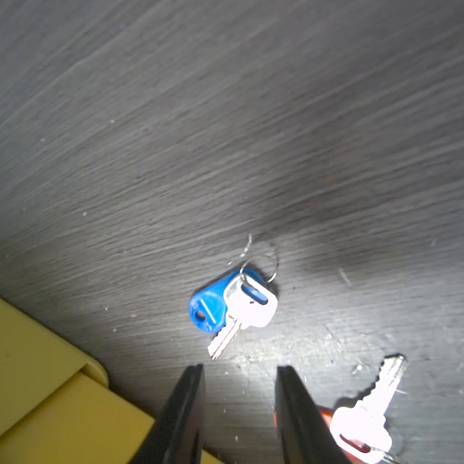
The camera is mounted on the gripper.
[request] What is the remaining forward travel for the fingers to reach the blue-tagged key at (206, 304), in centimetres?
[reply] 4.8 cm.
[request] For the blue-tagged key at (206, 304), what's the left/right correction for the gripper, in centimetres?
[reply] Left by 2.2 cm.
